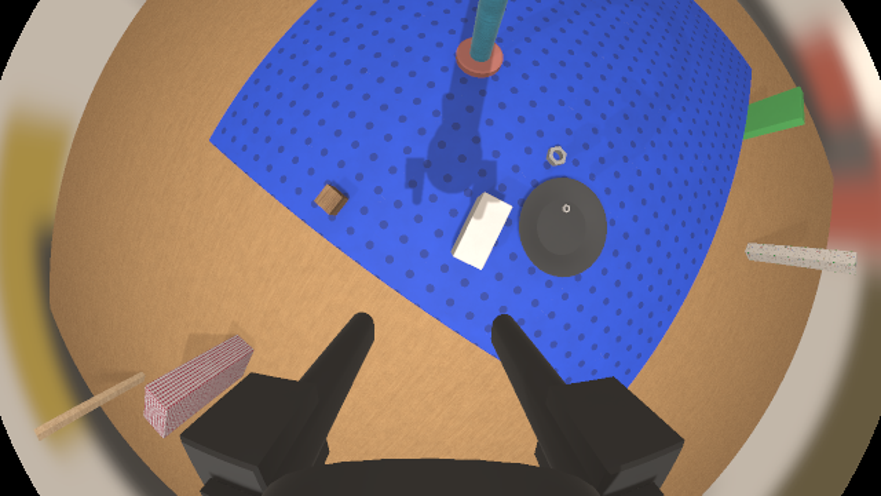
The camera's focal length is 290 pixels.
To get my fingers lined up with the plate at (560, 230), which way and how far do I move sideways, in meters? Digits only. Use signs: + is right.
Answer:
0.231
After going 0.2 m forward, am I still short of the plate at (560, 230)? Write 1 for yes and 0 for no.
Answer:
1
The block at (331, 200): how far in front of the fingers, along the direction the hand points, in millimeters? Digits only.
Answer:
317
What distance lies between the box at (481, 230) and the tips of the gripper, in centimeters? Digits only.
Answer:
27.8
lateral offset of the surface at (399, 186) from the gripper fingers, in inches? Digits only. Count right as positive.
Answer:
-2.3
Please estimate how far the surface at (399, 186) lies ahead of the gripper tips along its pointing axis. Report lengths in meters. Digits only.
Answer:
0.354
